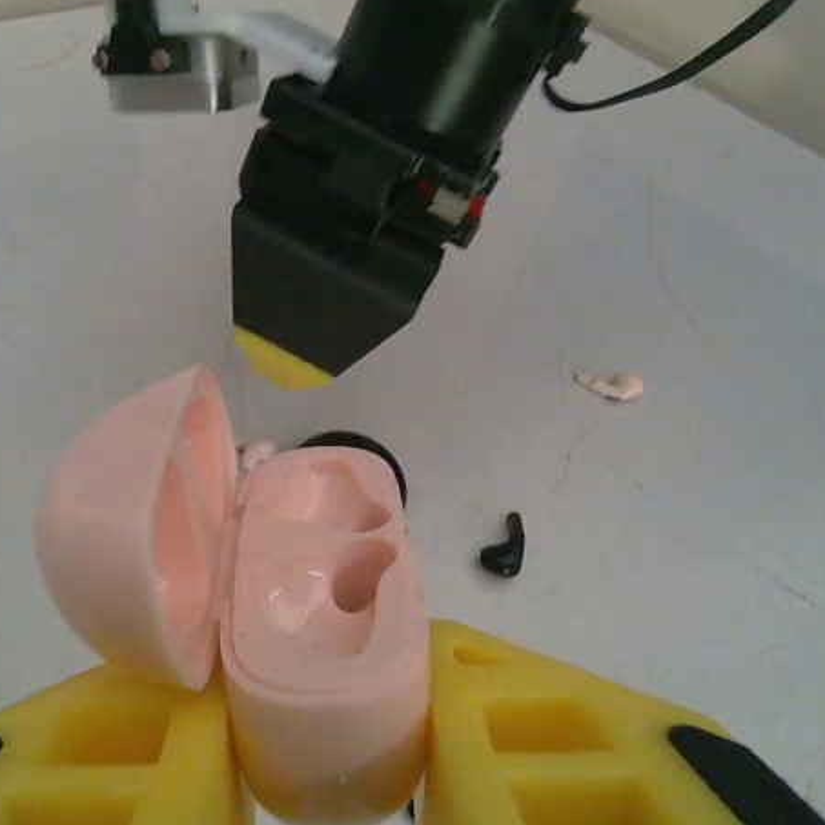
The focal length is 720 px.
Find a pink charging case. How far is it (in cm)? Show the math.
Pixel: (323, 612)
Endpoints: (93, 423), (425, 726)
Size in the image = √((425 - 93)² + (726 - 423)²) = 449 px
Physical size ≈ 4.5 cm
Distance from the camera = focal length × physical size / size in the image = 720 × 4.5 / 449 = 7.2 cm
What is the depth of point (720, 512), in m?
0.324
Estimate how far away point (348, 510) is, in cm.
8.7
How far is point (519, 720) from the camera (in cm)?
6.7
